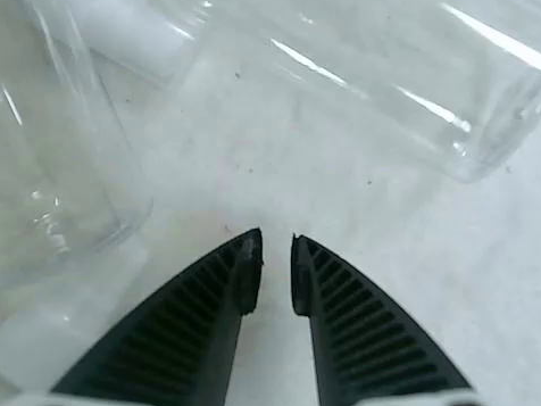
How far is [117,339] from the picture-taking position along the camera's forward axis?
0.095m

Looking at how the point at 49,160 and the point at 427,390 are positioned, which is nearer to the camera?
the point at 427,390

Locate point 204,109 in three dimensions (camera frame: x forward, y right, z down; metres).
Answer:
(0.143, -0.018, -0.026)

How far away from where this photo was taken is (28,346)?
14.2 cm

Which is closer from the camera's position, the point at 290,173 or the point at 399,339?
the point at 399,339

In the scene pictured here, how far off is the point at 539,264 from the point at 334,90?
0.239 feet

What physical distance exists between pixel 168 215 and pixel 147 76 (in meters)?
0.039

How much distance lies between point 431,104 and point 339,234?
4.4cm

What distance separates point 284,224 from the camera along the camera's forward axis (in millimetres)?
140

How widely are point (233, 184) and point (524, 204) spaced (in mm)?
79

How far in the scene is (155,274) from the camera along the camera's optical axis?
14.2 cm

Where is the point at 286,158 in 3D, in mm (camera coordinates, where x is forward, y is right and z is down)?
(141, 5, -12)

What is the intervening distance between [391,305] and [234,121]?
67 millimetres

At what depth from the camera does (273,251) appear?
140mm

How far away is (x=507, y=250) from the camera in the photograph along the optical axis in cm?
13.5

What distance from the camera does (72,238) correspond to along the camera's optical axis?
14.3 cm

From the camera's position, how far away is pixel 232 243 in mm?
126

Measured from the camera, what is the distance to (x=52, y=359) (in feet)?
0.464

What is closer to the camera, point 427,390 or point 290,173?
point 427,390

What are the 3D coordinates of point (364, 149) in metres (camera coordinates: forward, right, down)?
(0.140, 0.026, -0.015)
